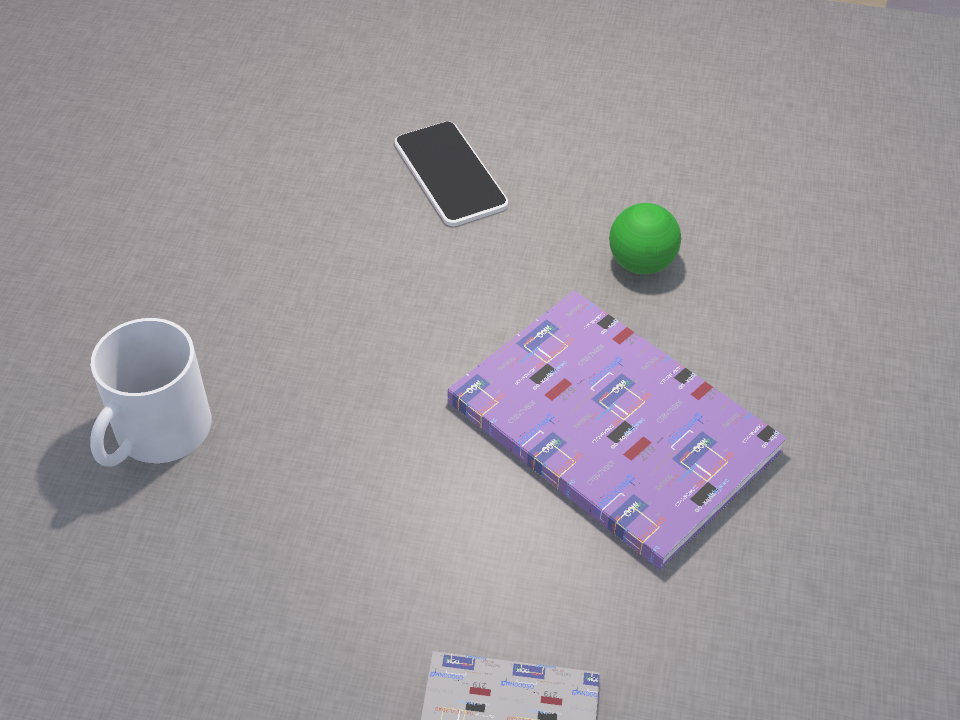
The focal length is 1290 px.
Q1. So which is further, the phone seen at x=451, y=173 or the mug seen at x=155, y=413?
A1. phone

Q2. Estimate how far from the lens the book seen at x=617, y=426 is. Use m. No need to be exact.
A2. 1.08

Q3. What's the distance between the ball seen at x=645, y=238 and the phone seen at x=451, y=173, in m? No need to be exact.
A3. 0.23

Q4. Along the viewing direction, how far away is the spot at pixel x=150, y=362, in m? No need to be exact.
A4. 1.10

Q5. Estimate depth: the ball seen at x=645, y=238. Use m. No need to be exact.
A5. 1.17

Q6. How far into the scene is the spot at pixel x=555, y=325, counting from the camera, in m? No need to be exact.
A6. 1.15

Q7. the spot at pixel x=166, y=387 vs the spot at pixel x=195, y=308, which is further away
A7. spot at pixel x=195, y=308

